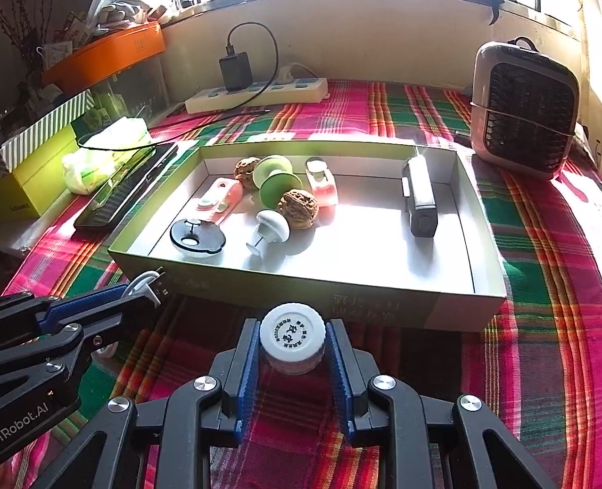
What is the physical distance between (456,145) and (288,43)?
1.295ft

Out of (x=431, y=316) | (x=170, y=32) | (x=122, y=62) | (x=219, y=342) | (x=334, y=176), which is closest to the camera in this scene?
(x=431, y=316)

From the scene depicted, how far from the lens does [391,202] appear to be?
0.734 feet

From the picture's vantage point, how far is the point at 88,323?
0.336 ft

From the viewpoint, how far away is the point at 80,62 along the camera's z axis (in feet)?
1.105

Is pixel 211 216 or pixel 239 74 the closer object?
pixel 211 216

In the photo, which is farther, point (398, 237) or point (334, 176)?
point (334, 176)

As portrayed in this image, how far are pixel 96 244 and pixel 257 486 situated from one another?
264 millimetres

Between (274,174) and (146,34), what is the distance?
49.5 cm

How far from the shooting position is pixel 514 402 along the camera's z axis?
107 mm

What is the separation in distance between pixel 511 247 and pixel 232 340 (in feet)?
0.686

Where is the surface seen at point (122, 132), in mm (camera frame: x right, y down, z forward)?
(-261, -168, 346)

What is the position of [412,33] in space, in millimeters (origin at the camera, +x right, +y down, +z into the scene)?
(209, -392, 402)

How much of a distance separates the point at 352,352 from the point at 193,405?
0.184 feet

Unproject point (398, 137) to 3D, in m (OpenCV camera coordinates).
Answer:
(0.114, -0.125, 0.309)

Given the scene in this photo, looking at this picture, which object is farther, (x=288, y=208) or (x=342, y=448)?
(x=288, y=208)

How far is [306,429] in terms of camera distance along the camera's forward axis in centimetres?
11.9

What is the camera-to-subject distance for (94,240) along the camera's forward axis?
0.811 feet

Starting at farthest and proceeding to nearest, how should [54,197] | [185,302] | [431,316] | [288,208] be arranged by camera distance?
1. [54,197]
2. [288,208]
3. [185,302]
4. [431,316]

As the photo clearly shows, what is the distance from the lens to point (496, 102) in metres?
0.207

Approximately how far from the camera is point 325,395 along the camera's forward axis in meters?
0.131

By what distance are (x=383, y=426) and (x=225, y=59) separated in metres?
0.529

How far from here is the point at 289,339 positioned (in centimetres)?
11.1
